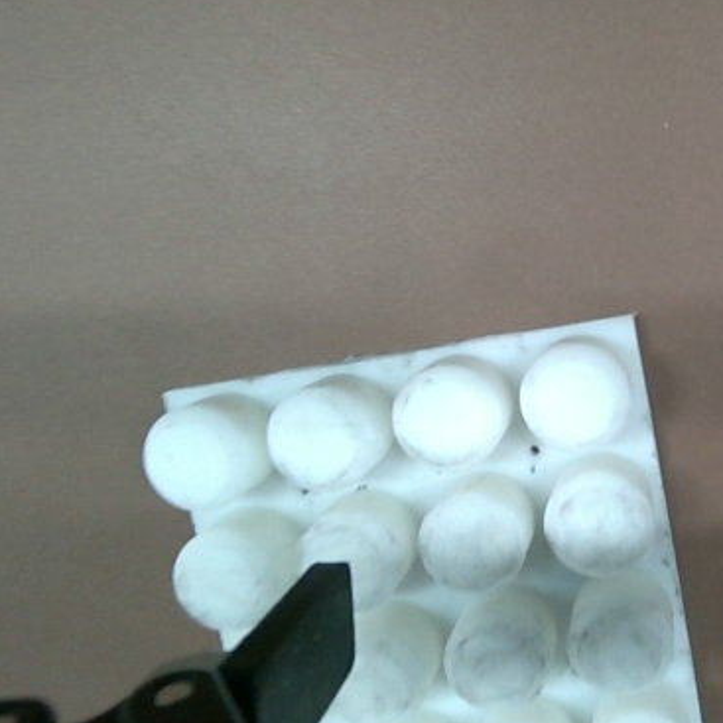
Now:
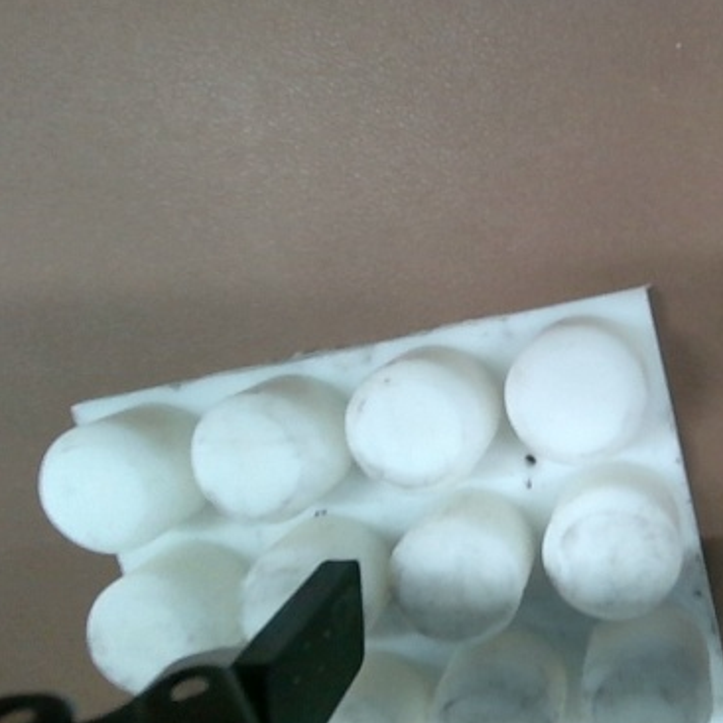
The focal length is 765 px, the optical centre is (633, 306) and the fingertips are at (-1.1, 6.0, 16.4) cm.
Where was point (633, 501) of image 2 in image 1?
[616, 482]
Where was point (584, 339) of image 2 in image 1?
[582, 354]
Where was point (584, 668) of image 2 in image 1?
[572, 615]
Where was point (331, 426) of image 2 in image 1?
[381, 415]
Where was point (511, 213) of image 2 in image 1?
[527, 251]
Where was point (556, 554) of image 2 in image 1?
[554, 522]
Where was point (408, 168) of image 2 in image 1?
[447, 212]
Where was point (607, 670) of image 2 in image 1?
[591, 617]
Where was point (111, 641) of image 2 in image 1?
[194, 581]
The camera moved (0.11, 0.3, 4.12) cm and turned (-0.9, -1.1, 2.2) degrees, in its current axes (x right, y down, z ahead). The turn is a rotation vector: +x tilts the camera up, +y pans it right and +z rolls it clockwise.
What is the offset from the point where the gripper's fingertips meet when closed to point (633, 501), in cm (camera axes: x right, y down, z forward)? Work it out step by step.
Same point in image 1: (616, 482)
Lens distortion: small
Corrected for the turn = (616, 482) rotated by (0.9, 1.1, -2.2) degrees = (637, 470)
Disparity in y = 470 - 501 = -31 px
Pixels from centre = 470 - 306 = 164 px
Depth = (focal length · move down - pixels from centre · move ahead) / disparity = (765 · 0.3 - 164 · 4.12) / (-31) = (229.5 - 675.68) / (-31) = -446.18 / (-31) = 14.4 cm
Right of the camera = (x - centre x) · depth / focal length = (633 - 633) · 14.4 / 765 = 0.0 cm
Down from the camera = (y - centre y) · depth / focal length = (501 - 306) · 14.4 / 765 = 3.7 cm
From the fingertips = (right, down, depth) - fingertips = (0.0, 3.7, 14.4) - (-1.1, 6.0, 16.4) = (1.1, -2.3, -2.0) cm
Between the fingers? no
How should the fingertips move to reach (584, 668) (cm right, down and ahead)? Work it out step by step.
Same point in image 1: (572, 615)
Lens distortion: small
Corrected for the turn = (572, 615) rotated by (0.9, 1.1, -2.2) degrees = (599, 603)
Disparity in y = 603 - 668 = -65 px
Pixels from centre = 603 - 306 = 297 px
Depth = (focal length · move down - pixels from centre · move ahead) / disparity = (765 · 0.3 - 297 · 4.12) / (-65) = (229.5 - 1223.64) / (-65) = -994.14 / (-65) = 15.3 cm
Right of the camera = (x - centre x) · depth / focal length = (584 - 633) · 15.3 / 765 = -1.0 cm
Down from the camera = (y - centre y) · depth / focal length = (668 - 306) · 15.3 / 765 = 7.2 cm
From the fingertips = (right, down, depth) - fingertips = (-1.0, 7.2, 15.3) - (-1.1, 6.0, 16.4) = (0.1, 1.2, -1.1) cm
Between the fingers? maybe
